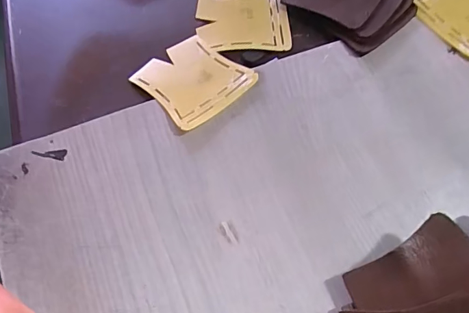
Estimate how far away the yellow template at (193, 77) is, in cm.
34.9
